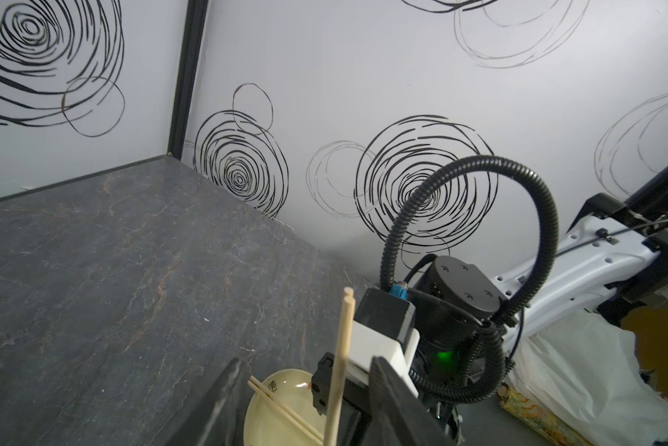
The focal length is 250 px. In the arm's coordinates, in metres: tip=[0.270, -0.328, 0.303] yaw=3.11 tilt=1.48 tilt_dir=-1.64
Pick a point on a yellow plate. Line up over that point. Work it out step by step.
Yellow plate: at (268, 429)
Where the gripper would land: below the image
Gap right in the image ≈ 0.073 m
Gap up in the image ≈ 0.088 m
Image right, in the arm's axes = (cos(yaw), sin(yaw)) = (cos(3.11), sin(3.11)) = (-1.000, 0.032)
Image up, in the arm's axes = (-sin(yaw), cos(yaw)) = (-0.032, -1.000)
Move = gap right · image right + gap up · image up = 0.073 · (-1.000, 0.032) + 0.088 · (-0.032, -1.000) = (-0.076, -0.086) m
New position = tip + move = (0.270, -0.328) + (-0.076, -0.086) = (0.194, -0.414) m
Distance to move = √((-0.076)² + (-0.086)²) = 0.115 m
Lined up to begin with (within 0.02 m)? 0.115 ≥ 0.02, so no
